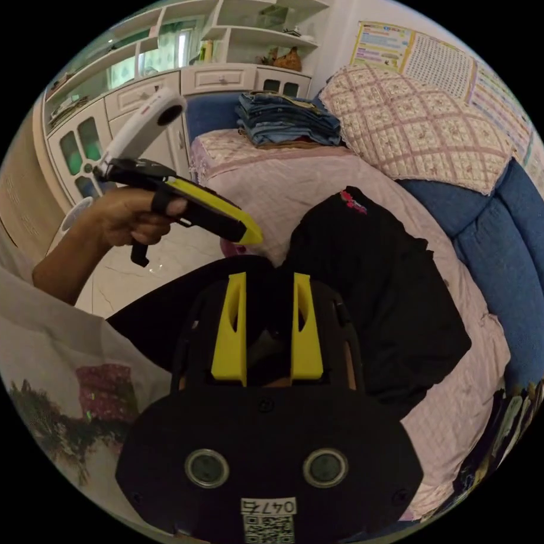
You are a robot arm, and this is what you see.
Would you say point 290,180 lies more than 40 inches from where the camera is? Return a boolean. -> False
How far off is point 213,170 from whoever took this picture? -> 23.9 inches.
When you look at this picture and think about how far things are from the camera, which would you say is nearer, point 306,148 or point 293,221? -> Point 293,221.
Does point 272,263 lie beyond 6.4 inches of the camera? Return a boolean. -> True
